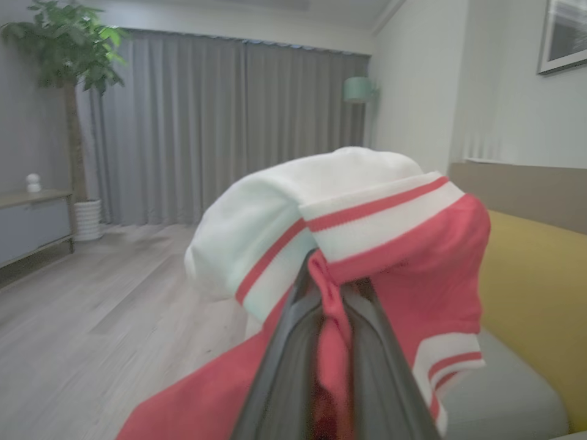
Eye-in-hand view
Q1. What's the camera's distance to the tall potted plant at (68, 49) (m)?
A1. approx. 2.42 m

Q2. What depth would a depth sensor at the camera report for the spot at pixel (180, 173) (m)?
A2. approx. 3.53 m

Q3. How far from the spot at pixel (308, 44) is the tall potted plant at (68, 49) (m)?
A3. approx. 2.13 m

Q4. Relative to the camera, is the spot at pixel (140, 168) nearer than the spot at pixel (570, 227)?
A4. no

Q5. Under 2.2 m from the camera, the spot at pixel (239, 333)?
A5. yes

Q6. depth from camera for the spot at pixel (139, 88)
(in m)
A6. approx. 3.33 m

Q7. Can you measure the spot at pixel (139, 88) to the spot at pixel (140, 168) (m)?
A7. approx. 0.82 m

